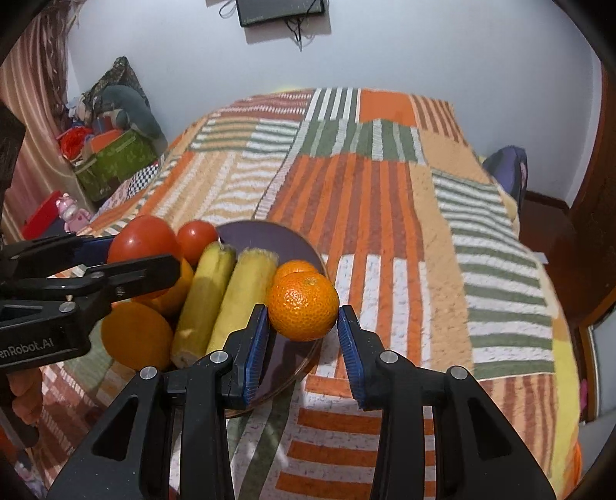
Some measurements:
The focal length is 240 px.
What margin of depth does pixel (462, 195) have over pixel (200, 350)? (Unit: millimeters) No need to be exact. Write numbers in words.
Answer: one hundred twenty-four millimetres
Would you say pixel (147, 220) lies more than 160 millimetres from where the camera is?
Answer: no
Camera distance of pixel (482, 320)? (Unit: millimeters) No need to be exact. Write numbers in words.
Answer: one hundred forty-five millimetres
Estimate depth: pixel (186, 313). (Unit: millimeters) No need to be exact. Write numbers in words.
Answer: one hundred fifty-nine millimetres
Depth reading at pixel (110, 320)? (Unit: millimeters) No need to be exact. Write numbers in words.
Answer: one hundred twenty-six millimetres
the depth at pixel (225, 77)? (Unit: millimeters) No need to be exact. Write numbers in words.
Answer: nine hundred fifty-seven millimetres
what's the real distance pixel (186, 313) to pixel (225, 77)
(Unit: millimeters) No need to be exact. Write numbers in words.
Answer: one thousand three hundred ten millimetres
